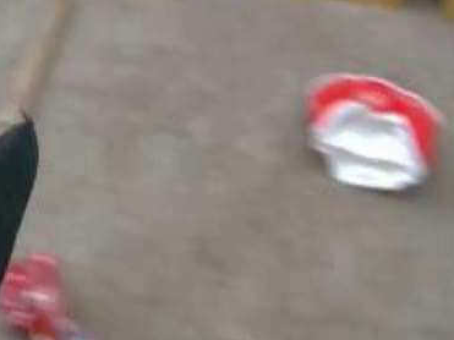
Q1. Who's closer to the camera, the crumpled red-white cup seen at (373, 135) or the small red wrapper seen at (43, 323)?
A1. The small red wrapper

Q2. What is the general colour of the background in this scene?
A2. The background is a plain greyish-brown.

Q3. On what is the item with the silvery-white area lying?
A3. On the flat ground surface

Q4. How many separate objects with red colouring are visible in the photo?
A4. Two objects with red colouring are visible.

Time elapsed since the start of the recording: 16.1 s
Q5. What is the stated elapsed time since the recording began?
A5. 16.1 s

